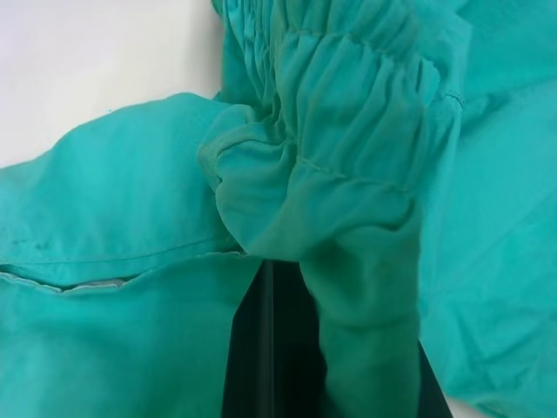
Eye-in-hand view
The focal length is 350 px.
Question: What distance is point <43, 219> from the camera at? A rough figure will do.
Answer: 5 inches.

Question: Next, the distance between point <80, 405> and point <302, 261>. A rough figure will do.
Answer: 4 inches.

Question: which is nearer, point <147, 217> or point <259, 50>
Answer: Point <259, 50>.

